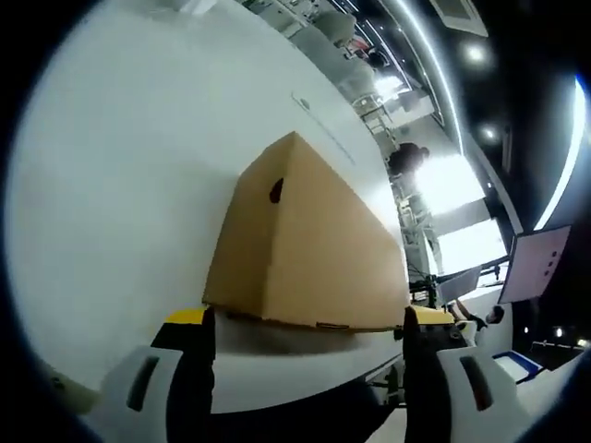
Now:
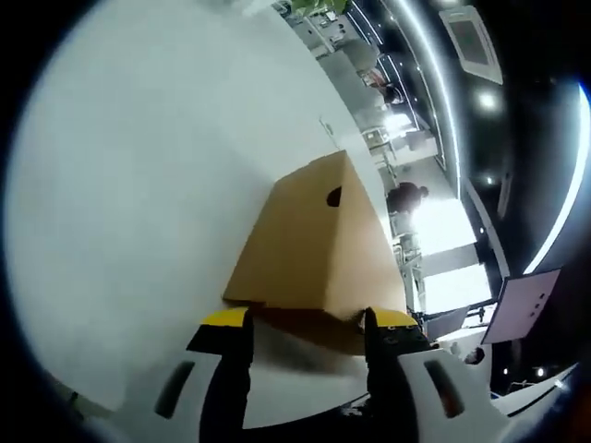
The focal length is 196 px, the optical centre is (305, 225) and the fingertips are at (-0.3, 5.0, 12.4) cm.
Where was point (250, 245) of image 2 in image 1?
[220, 245]
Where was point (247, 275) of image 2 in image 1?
[219, 277]
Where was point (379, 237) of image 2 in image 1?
[359, 217]
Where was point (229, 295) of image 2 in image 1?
[207, 298]
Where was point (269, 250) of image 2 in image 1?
[232, 248]
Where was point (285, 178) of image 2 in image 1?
[247, 170]
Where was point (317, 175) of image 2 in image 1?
[266, 166]
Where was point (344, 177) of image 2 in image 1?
[291, 165]
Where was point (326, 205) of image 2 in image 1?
[269, 201]
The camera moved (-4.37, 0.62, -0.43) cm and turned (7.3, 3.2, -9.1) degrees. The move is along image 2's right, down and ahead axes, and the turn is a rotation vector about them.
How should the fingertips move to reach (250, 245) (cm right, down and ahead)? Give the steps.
In image 1: (220, 245)
Lens distortion: too large to triangulate
Depth by eye ~ 16.9 cm
Right of the camera ~ -4.9 cm
Down from the camera ~ 1.7 cm
Offset = (right, down, depth) - fingertips = (-4.9, 1.7, 16.9) - (-0.3, 5.0, 12.4) = (-4.6, -3.3, 4.5) cm
Between the fingers? no
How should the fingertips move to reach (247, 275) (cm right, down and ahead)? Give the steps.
In image 1: (219, 277)
Lens distortion: too large to triangulate
Depth by eye ~ 14.1 cm
Right of the camera ~ -4.5 cm
Down from the camera ~ 3.8 cm
Offset = (right, down, depth) - fingertips = (-4.5, 3.8, 14.1) - (-0.3, 5.0, 12.4) = (-4.2, -1.2, 1.7) cm
Between the fingers? no
